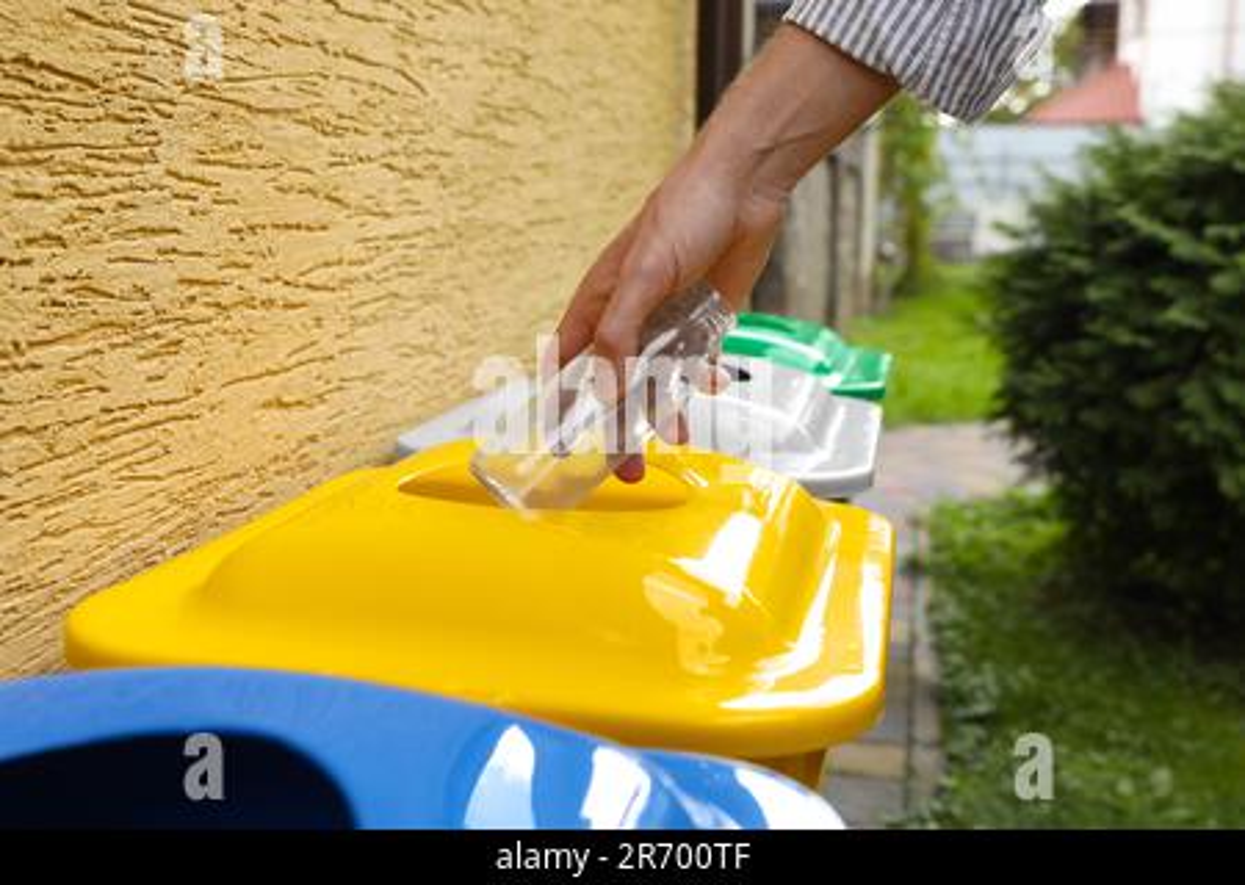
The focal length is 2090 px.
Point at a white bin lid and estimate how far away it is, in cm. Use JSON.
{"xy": [737, 424], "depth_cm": 148.2}
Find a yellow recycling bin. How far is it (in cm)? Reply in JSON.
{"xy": [549, 604], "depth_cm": 103.7}
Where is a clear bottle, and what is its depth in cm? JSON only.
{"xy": [601, 416], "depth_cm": 114.7}
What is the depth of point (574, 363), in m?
1.181
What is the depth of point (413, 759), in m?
0.894
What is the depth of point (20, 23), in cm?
106.4
